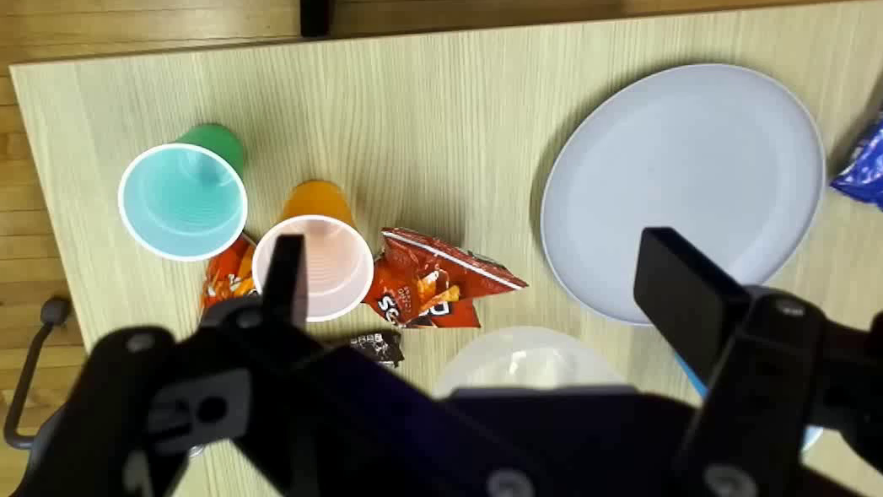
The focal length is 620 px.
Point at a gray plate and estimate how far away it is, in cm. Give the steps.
Pixel: (689, 168)
Opposite edges: (539, 238), (818, 139)
Apparent span = √((818 − 539)² + (238 − 139)²) = 296 px
Real span ≈ 26.6 cm
Distance from the camera = focal length × real span / apparent span = 620 × 26.6 / 296 = 55.7 cm
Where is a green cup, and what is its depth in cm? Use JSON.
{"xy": [183, 197], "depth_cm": 52.0}
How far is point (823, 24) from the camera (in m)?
0.53
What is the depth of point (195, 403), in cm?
11.3
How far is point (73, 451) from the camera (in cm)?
8.4
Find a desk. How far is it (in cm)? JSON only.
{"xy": [402, 99], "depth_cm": 55.0}
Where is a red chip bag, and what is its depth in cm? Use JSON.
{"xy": [435, 282], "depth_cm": 55.7}
